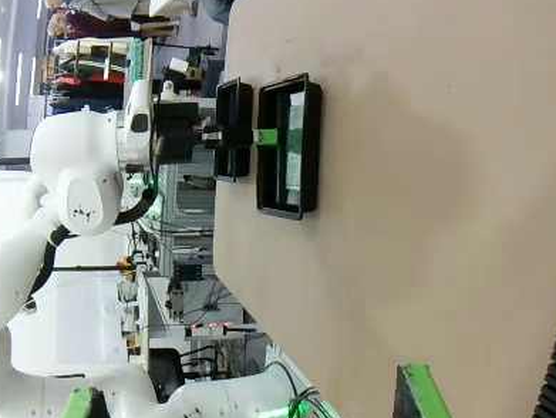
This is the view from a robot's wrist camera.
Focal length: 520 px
I want to know how far the spot at (x=232, y=204) is from the camera.
101 centimetres
Compared with the spot at (x=16, y=103), is the spot at (x=242, y=167) farther from the camera?
No
What's the range from the camera to the spot at (x=14, y=104)?
695 centimetres
what depth is the spot at (x=135, y=115) at
64 centimetres
At what distance from the camera does the spot at (x=479, y=312) appear?
39 centimetres
What is the depth value of the spot at (x=218, y=388)?
103 centimetres
How far is the spot at (x=16, y=103) located from the spot at (x=135, y=115)?
749 centimetres
Estimate how far the spot at (x=14, y=104) lies from the spot at (x=218, y=388) in the physical scene.
733 centimetres
